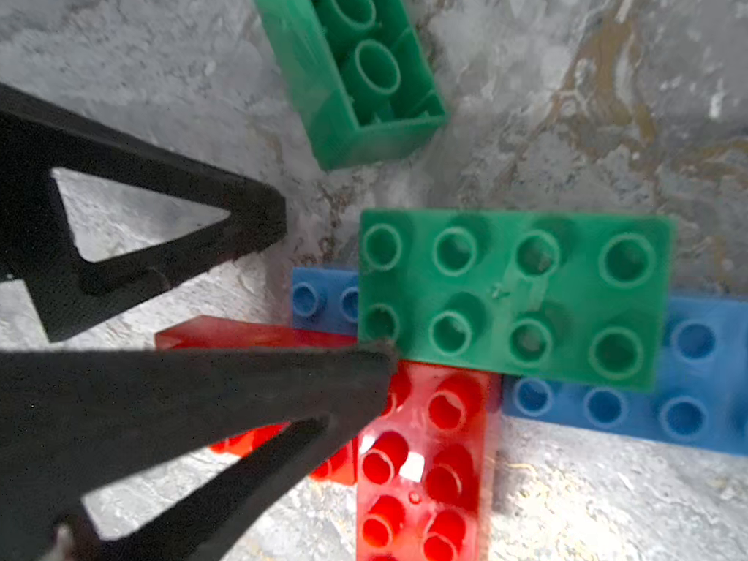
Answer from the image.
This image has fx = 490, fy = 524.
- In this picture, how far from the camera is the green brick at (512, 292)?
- 99 millimeters
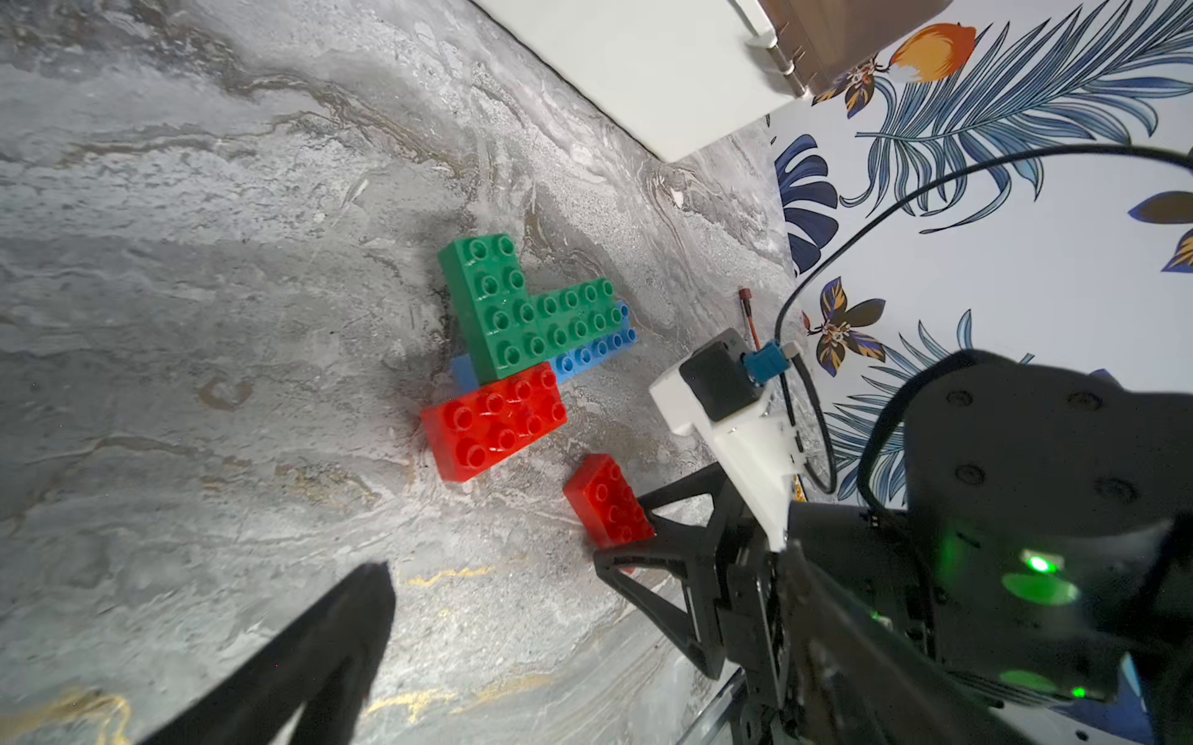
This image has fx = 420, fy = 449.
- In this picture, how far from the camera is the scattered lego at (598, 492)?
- 249 millimeters
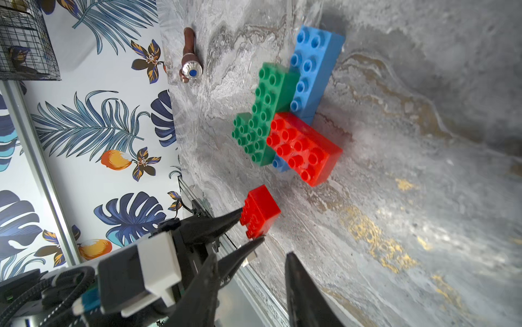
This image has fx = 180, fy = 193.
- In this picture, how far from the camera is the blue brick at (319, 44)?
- 136 millimeters
